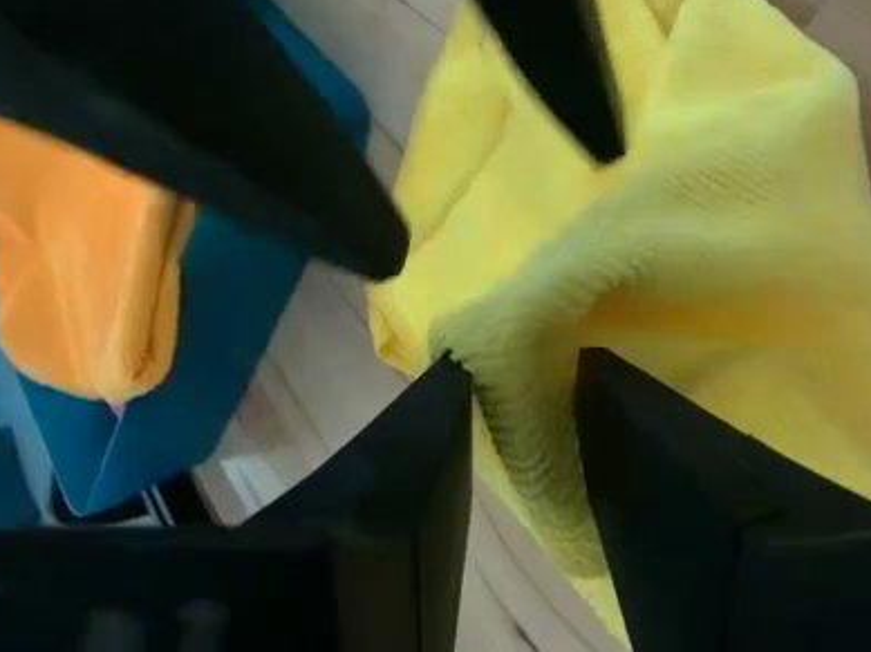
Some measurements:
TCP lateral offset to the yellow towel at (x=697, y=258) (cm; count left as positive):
-3
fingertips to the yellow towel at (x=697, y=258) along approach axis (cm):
2
